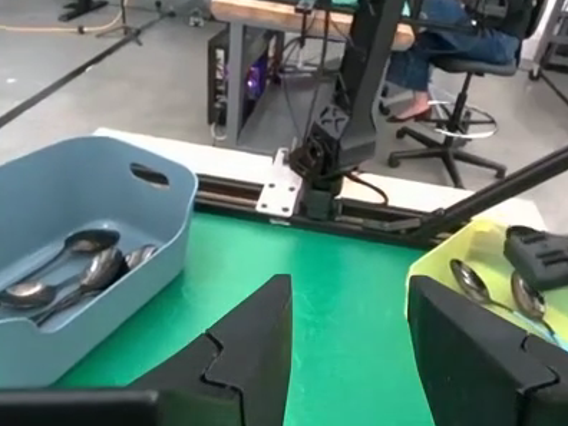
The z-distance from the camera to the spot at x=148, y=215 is 0.57 m.
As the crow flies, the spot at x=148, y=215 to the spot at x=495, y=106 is 3.30 m.
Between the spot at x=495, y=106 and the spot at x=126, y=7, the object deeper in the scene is the spot at x=126, y=7.
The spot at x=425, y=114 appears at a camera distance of 2.57 m.
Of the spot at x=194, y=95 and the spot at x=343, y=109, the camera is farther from the spot at x=194, y=95.
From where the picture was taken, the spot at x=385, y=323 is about 0.51 m away.
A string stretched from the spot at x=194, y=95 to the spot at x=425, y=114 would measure 1.42 m.
